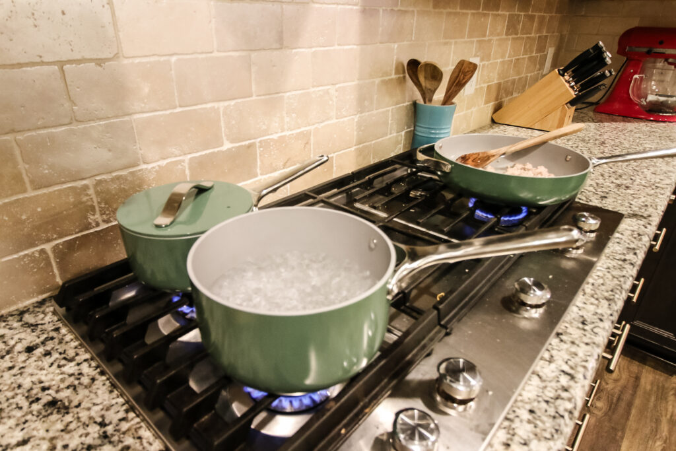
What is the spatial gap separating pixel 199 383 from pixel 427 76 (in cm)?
94

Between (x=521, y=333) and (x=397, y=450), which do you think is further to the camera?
(x=521, y=333)

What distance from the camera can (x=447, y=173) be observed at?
0.84 metres

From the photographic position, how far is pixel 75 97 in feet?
1.85

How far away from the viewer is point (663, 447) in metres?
1.41

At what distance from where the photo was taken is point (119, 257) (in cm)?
69

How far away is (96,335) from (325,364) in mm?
319

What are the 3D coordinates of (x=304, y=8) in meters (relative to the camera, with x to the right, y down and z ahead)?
(-0.07, -0.42, 0.81)

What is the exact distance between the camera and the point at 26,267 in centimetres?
59

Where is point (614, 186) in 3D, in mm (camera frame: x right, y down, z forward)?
(687, -97, 1039)

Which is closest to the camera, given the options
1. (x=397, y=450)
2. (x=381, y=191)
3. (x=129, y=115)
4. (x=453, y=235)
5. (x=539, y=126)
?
(x=397, y=450)

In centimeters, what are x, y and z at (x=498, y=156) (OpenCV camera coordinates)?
(35, -15, 90)

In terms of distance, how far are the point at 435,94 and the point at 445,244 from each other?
3.02ft

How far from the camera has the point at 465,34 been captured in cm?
132

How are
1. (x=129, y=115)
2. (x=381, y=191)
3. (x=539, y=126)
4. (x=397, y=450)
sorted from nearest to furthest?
(x=397, y=450)
(x=129, y=115)
(x=381, y=191)
(x=539, y=126)

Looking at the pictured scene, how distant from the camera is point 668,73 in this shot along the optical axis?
5.56ft

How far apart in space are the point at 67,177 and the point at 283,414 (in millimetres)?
447

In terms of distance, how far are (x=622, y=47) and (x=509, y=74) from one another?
0.50m

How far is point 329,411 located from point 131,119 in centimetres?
51

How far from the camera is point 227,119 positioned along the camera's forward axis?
754 millimetres

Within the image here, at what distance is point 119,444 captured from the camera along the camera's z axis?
393 millimetres

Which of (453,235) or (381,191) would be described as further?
(381,191)
